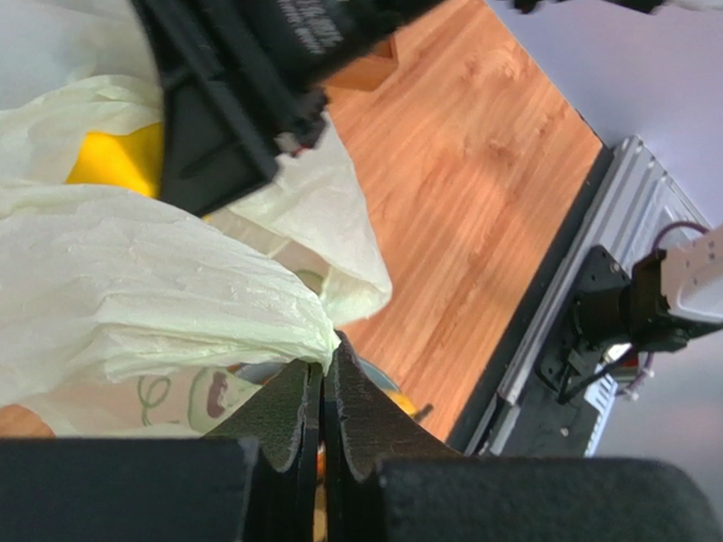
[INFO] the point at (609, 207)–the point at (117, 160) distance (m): 0.623
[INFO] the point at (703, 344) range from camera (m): 0.737
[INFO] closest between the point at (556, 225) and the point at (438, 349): point at (438, 349)
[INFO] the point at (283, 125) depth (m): 0.241
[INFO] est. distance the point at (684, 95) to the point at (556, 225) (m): 0.251
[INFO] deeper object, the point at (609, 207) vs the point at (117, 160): point at (609, 207)
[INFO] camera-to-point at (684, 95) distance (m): 0.698
